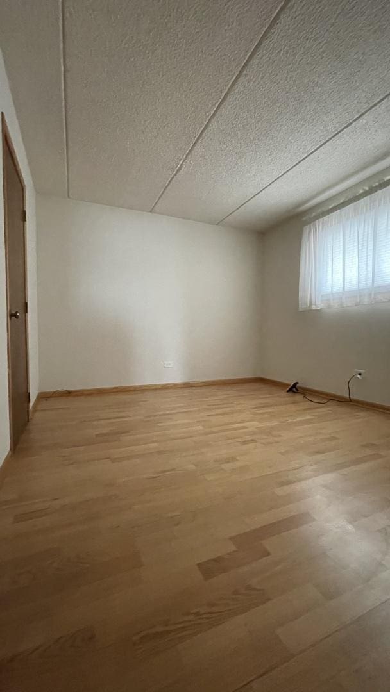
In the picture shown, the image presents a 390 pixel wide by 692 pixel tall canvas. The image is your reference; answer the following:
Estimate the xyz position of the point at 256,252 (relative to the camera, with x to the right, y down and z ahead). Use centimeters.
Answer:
(98, -151, 393)

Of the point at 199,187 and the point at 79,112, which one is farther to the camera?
the point at 199,187

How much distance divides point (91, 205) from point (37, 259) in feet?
3.05

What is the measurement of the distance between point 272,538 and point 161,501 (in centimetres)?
46

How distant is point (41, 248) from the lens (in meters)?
2.81

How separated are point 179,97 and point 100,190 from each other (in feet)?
4.84

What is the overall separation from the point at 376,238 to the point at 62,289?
338cm

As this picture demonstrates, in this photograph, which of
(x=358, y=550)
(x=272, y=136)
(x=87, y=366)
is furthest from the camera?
(x=87, y=366)

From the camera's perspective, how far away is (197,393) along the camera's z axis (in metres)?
3.11

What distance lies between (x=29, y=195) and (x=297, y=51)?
94.6 inches

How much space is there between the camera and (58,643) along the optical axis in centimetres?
55

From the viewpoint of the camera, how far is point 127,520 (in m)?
0.95

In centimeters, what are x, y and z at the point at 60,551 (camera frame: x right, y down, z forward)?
(-44, 68, 81)

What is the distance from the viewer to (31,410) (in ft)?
7.27

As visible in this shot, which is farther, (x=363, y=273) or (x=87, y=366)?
(x=87, y=366)

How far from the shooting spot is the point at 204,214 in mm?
3324

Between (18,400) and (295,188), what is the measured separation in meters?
3.27

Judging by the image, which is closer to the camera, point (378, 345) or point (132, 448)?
point (132, 448)

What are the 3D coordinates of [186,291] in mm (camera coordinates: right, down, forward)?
(-114, -783, 3494)

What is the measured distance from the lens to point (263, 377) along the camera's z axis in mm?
4039

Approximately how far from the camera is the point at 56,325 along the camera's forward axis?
2.89m

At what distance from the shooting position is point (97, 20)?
122 centimetres

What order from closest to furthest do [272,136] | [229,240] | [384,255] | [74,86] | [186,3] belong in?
[186,3] < [74,86] < [272,136] < [384,255] < [229,240]
